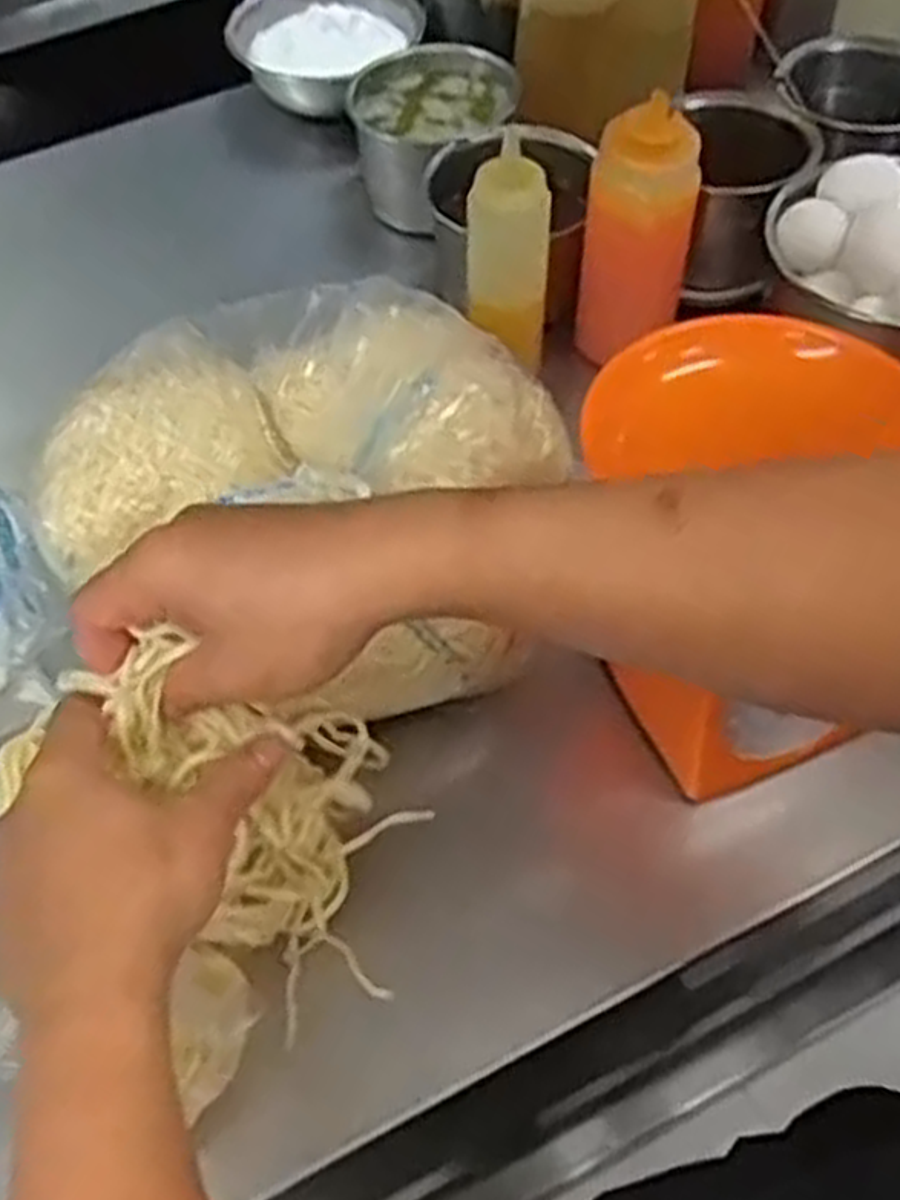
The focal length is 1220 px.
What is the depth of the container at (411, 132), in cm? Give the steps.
Edges: (427, 43), (427, 237)
True span: about 14.4 cm
Span in pixels = 237 - 43 = 194 px
Distance from the camera = focal length * true span / span in pixels = 1220 * 14.4 / 194 = 90.6 cm
